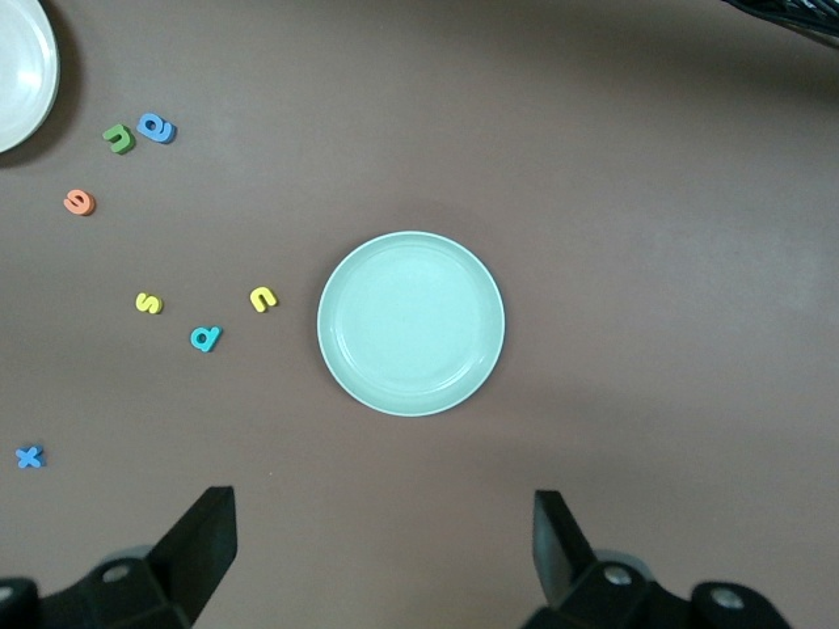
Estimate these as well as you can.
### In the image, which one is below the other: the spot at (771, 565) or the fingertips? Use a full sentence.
In the image, the spot at (771, 565) is below the fingertips.

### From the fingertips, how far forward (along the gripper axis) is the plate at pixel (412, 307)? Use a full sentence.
The fingertips would draw level with the plate at pixel (412, 307) after a forward move of 15.7 in.

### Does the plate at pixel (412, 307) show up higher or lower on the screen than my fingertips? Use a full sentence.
The plate at pixel (412, 307) is higher in the frame.

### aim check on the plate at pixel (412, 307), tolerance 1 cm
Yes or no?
no

